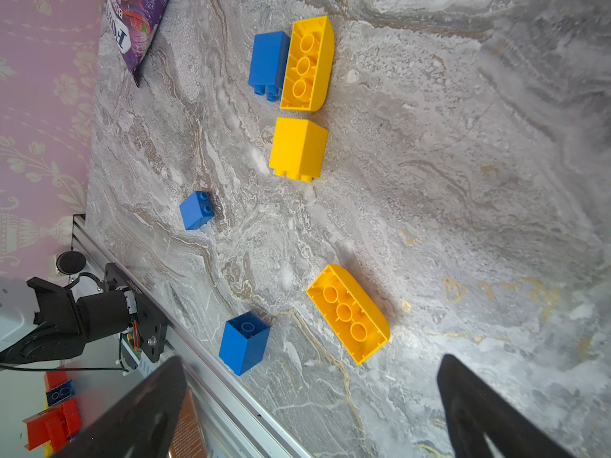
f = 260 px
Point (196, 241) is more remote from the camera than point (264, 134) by 7 cm.
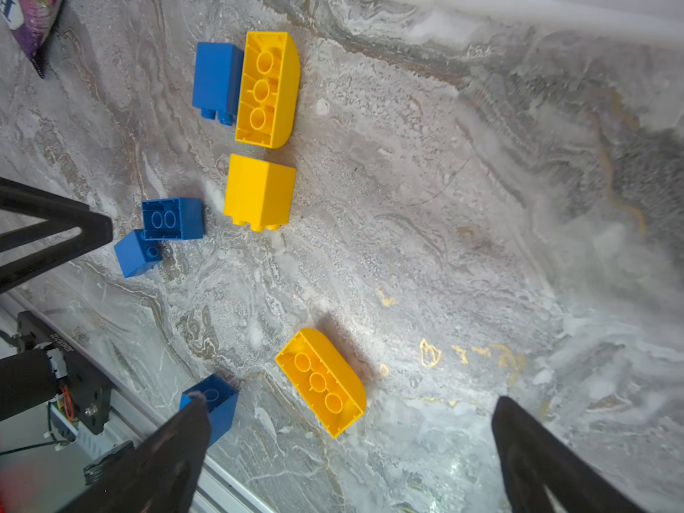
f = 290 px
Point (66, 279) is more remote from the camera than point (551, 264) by 21 cm.
